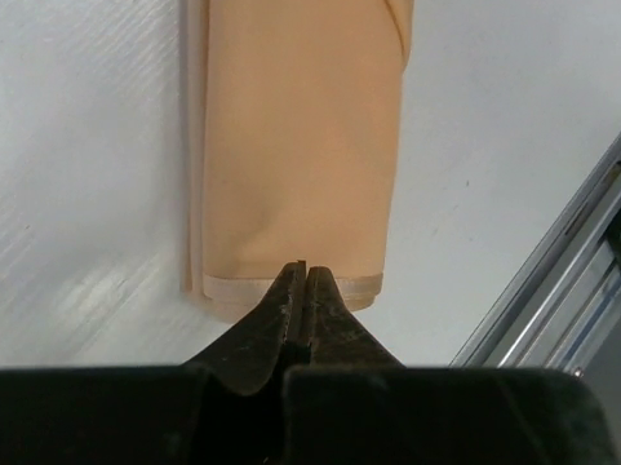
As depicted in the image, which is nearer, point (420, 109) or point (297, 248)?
point (297, 248)

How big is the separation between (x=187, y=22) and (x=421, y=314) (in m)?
0.182

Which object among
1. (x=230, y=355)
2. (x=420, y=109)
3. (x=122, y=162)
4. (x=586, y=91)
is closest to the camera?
(x=230, y=355)

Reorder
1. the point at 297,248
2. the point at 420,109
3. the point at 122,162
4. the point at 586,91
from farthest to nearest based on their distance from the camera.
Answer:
the point at 586,91, the point at 420,109, the point at 297,248, the point at 122,162

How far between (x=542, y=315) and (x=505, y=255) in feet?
0.226

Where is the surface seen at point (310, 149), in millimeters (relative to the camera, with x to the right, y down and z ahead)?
(0, -31, 189)

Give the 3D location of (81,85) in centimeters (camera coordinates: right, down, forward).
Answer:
(-7.2, -4.6, 16.0)

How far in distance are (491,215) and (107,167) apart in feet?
0.651

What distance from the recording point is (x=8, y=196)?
159mm

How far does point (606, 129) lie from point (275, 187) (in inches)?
9.50

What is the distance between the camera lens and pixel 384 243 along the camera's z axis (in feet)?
0.725

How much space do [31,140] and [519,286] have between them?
27.1cm

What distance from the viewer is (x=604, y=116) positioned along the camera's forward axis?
0.306 metres

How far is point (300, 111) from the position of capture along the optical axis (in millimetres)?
184

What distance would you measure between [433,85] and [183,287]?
142 mm

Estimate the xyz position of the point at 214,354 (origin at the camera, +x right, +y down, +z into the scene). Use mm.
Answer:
(-15, 20, 83)

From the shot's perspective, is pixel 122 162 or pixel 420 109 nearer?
pixel 122 162

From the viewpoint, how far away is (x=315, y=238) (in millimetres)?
196

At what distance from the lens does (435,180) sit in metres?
0.247

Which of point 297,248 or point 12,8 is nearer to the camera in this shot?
point 12,8

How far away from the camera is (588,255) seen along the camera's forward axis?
339 mm

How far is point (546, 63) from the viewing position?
0.871 ft

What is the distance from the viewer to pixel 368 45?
18.9 centimetres
